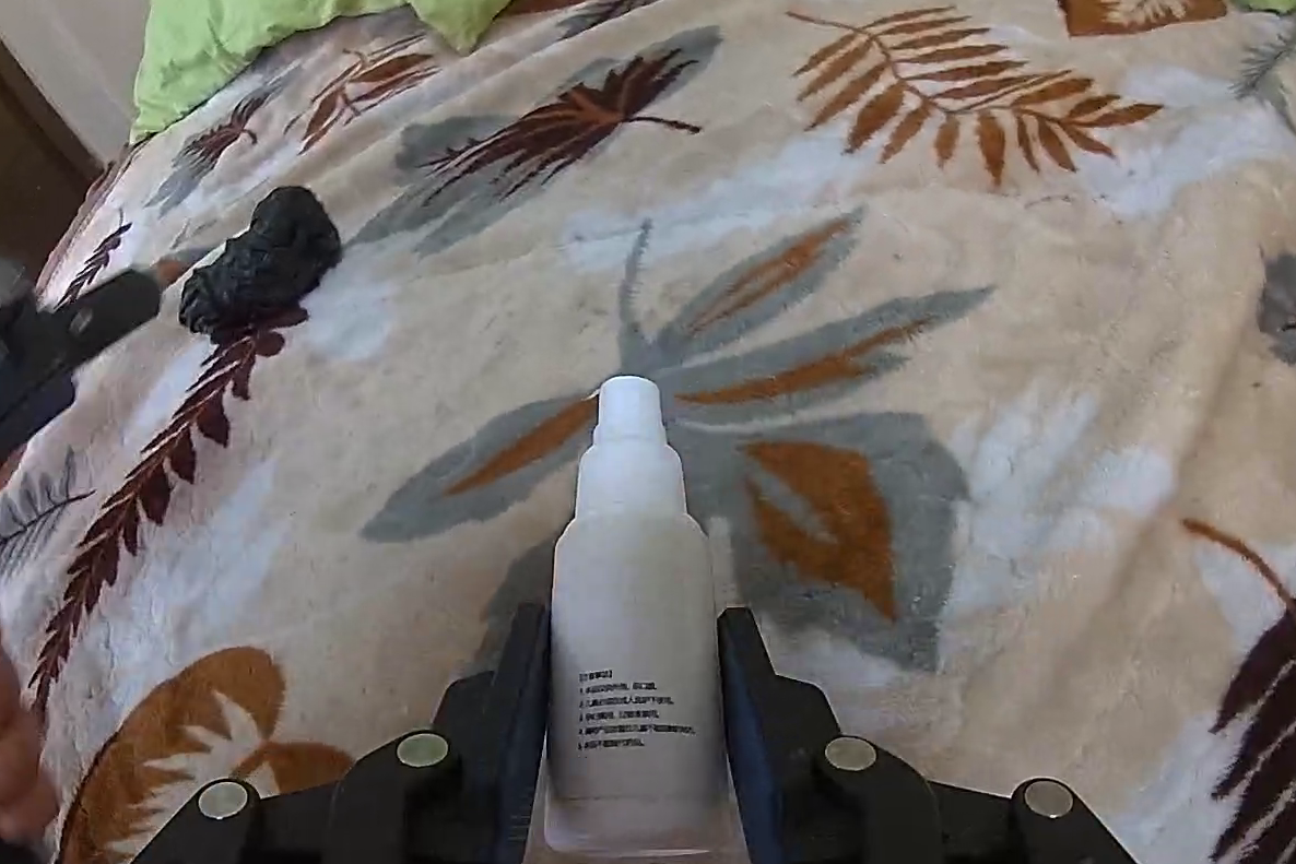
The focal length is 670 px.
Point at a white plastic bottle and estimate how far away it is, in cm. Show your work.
Pixel: (635, 556)
Opposite edges: (551, 615), (714, 619)
Span in the image = √((714 - 551)² + (619 - 615)²) = 163 px
Actual span ≈ 2.7 cm
Distance = focal length × actual span / span in the image = 670 × 2.7 / 163 = 11.1 cm
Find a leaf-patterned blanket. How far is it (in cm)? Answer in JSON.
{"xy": [1077, 370], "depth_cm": 14.2}
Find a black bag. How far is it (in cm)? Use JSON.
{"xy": [263, 261], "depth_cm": 22.8}
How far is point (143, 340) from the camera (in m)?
0.270
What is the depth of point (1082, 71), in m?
0.203
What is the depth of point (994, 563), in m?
0.127
